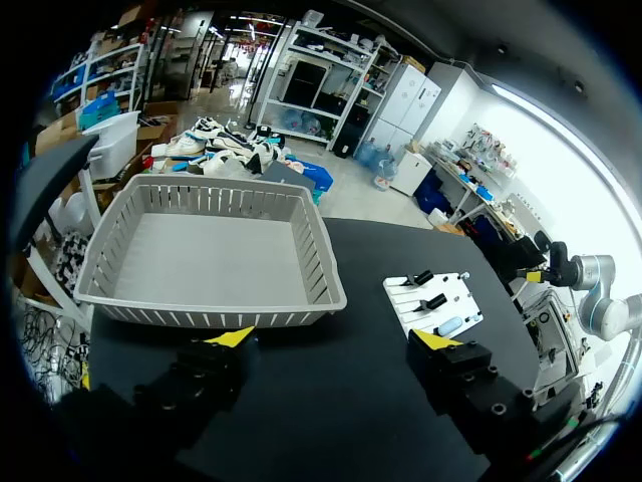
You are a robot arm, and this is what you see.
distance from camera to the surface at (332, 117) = 104.4 inches
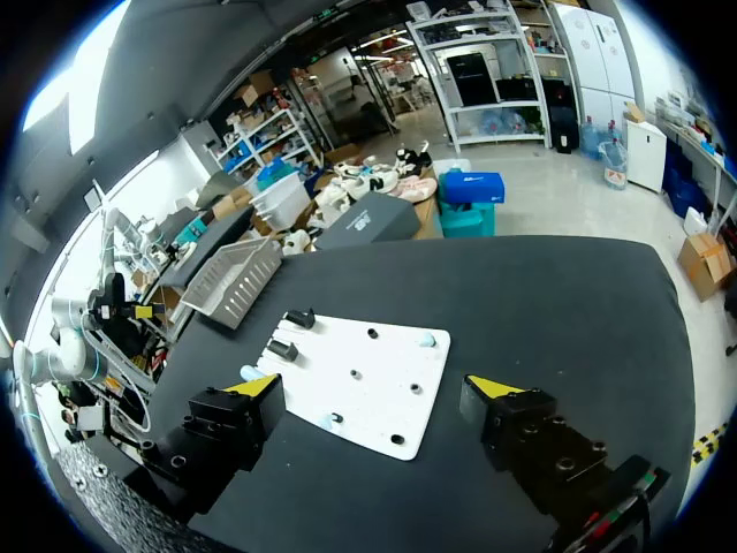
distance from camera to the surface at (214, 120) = 129.2 inches
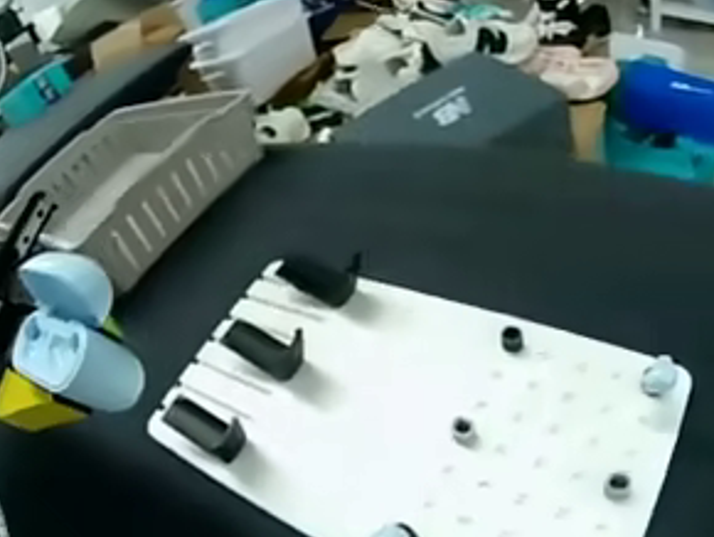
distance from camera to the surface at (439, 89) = 31.5 inches
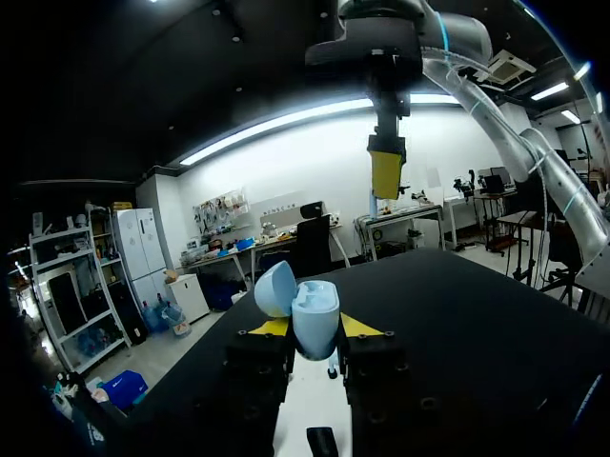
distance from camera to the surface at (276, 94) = 96.0 inches
